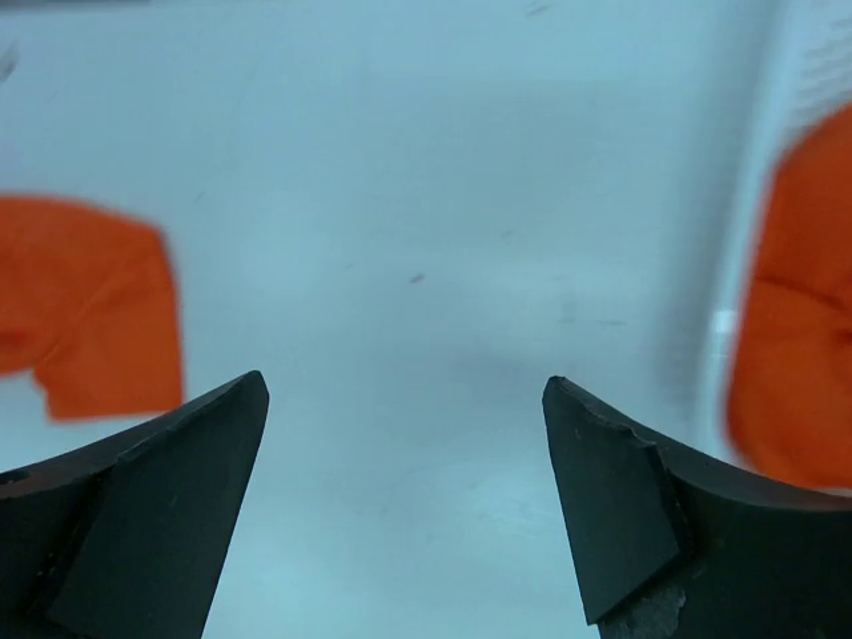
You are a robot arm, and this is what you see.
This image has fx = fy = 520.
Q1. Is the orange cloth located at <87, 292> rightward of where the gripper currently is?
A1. No

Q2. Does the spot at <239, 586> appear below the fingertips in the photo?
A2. Yes

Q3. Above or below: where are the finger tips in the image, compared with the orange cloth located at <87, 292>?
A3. Below

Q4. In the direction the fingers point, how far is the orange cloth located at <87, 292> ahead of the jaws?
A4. 23.6 cm

